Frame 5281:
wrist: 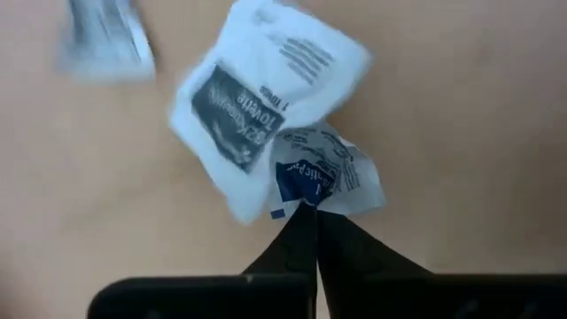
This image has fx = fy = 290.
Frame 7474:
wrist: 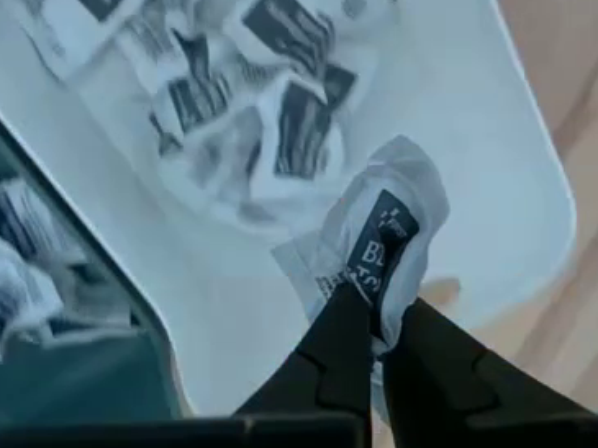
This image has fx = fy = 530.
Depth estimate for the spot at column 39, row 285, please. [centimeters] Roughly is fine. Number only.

21

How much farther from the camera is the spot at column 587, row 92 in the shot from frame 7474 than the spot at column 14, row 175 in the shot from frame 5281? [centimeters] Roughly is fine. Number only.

11

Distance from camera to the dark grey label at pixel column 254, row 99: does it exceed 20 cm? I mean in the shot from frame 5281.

No.

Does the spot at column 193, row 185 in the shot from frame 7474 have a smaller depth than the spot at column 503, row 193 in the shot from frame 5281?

No.

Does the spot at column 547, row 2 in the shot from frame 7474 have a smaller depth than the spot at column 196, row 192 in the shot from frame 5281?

No.

